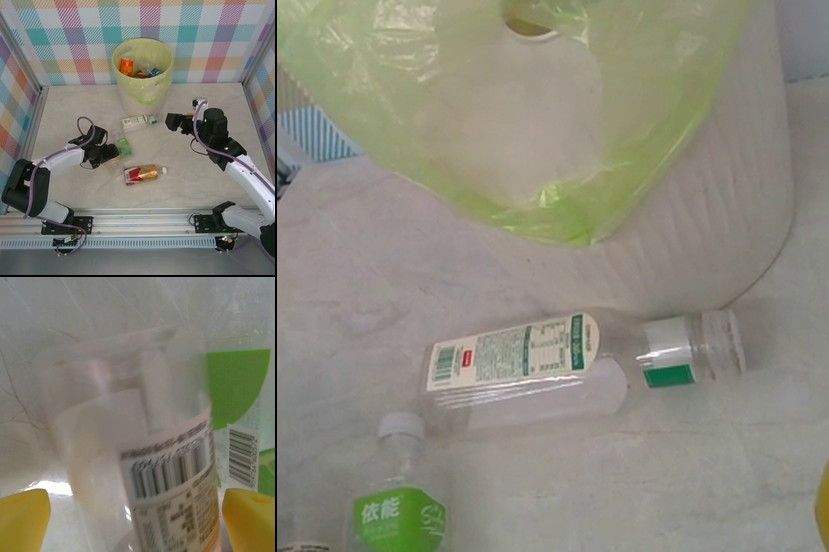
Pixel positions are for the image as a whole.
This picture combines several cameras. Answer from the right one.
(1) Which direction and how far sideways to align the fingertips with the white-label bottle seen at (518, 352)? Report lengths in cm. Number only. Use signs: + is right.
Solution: 0.7
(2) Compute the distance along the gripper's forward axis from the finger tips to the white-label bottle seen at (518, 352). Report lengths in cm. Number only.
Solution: 25.1
